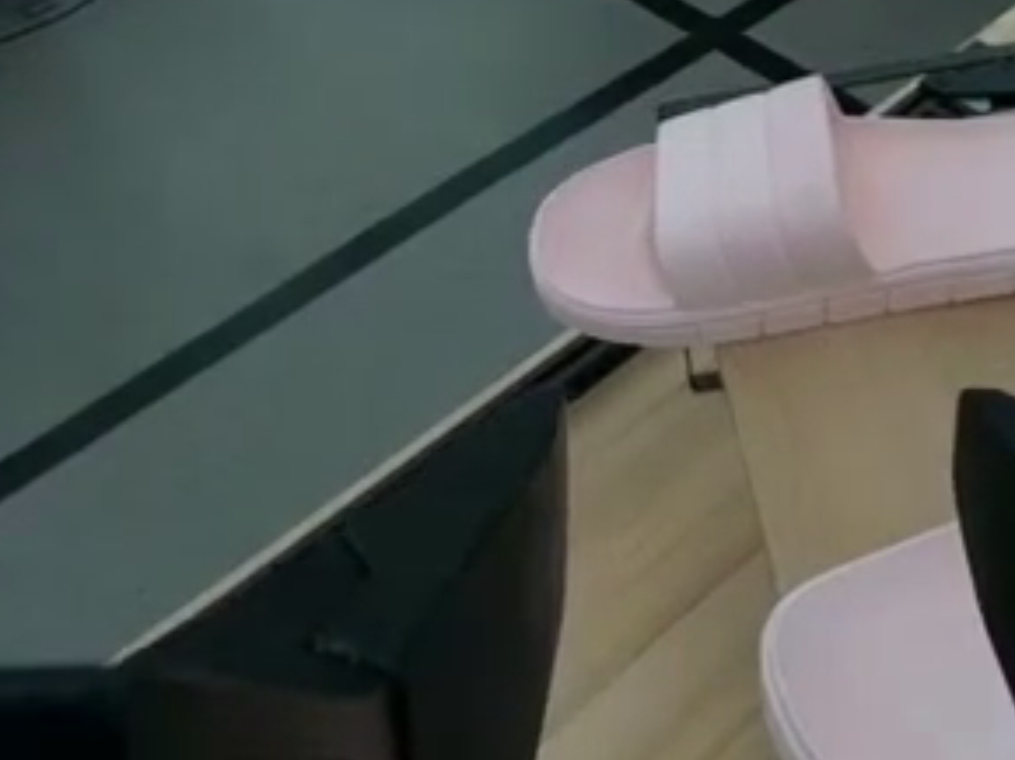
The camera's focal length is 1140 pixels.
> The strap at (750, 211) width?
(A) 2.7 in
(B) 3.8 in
(A) 2.7 in
